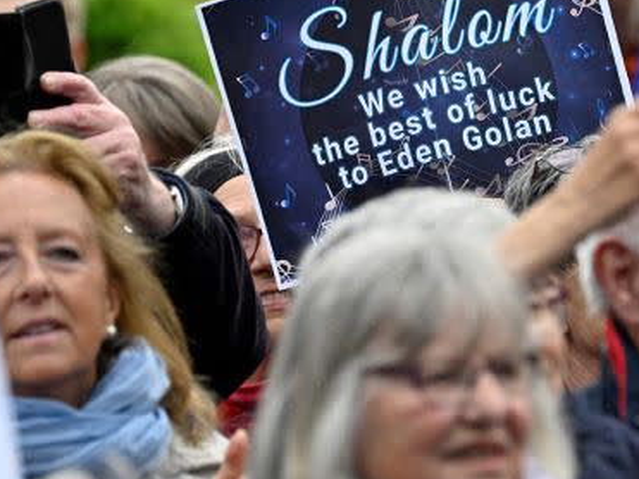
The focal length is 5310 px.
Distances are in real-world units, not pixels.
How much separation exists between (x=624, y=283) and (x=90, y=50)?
52.0ft

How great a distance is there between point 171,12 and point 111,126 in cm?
1462

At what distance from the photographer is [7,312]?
888 centimetres

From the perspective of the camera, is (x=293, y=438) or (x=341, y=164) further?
(x=341, y=164)

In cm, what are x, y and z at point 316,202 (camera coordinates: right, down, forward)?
(-1, -7, 1011)

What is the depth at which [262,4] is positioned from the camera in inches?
400

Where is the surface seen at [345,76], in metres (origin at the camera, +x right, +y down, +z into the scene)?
(0.05, -0.31, 10.12)

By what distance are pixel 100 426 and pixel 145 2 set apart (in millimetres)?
15758

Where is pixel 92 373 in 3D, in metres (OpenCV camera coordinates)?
(-0.39, 0.23, 9.10)

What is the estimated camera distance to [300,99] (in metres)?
10.1

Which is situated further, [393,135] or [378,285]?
[393,135]

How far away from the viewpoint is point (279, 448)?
7238 mm

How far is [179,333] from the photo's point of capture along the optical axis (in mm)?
9622

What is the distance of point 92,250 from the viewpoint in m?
9.15

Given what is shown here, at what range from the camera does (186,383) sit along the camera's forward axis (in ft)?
31.1

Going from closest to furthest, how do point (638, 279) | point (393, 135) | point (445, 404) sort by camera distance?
1. point (445, 404)
2. point (638, 279)
3. point (393, 135)

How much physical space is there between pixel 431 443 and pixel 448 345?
0.43ft

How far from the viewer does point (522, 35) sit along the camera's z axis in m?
10.1

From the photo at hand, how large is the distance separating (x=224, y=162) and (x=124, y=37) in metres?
12.7

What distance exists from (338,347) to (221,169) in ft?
14.6

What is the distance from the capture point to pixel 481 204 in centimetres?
793

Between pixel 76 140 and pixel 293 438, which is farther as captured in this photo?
pixel 76 140

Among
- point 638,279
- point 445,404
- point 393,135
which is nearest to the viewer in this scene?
point 445,404
